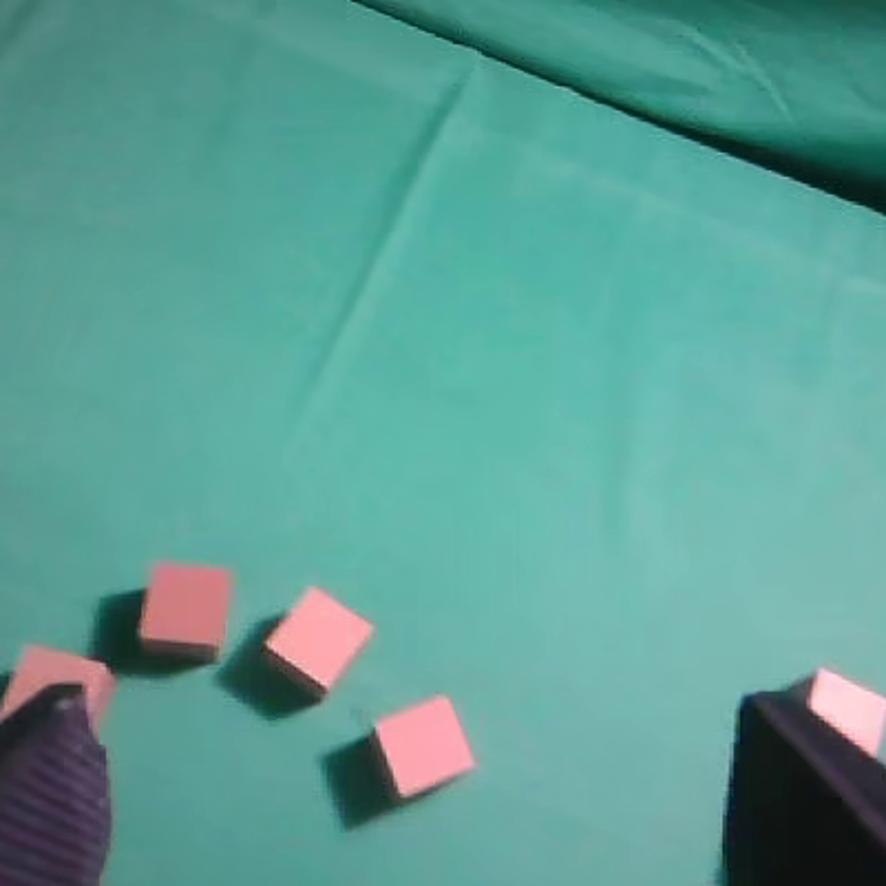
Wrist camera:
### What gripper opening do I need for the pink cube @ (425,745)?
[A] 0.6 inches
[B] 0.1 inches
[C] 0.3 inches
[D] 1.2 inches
[D] 1.2 inches

